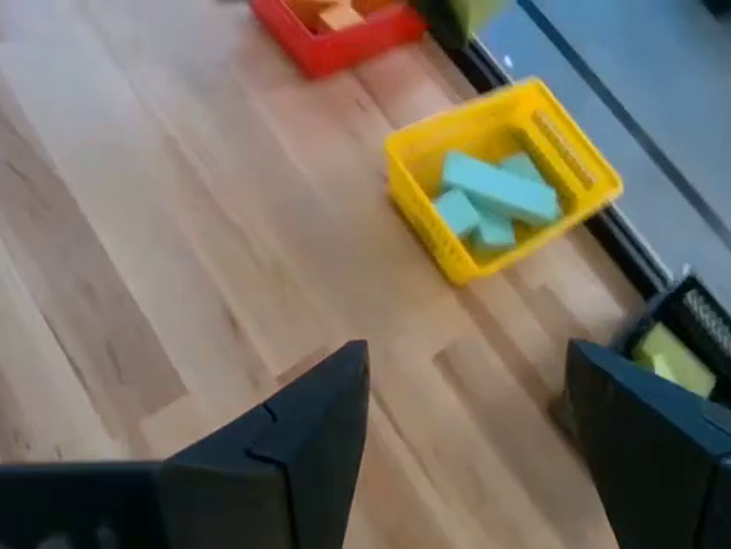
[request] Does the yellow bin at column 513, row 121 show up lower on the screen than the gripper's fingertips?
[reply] No.
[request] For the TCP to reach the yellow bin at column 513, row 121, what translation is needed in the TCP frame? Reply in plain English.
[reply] The end effector reaches the yellow bin at column 513, row 121 with its fingertips after moving 0.061 m to the right, 0.032 m up and 0.335 m forward.
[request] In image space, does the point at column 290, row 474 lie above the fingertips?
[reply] No.
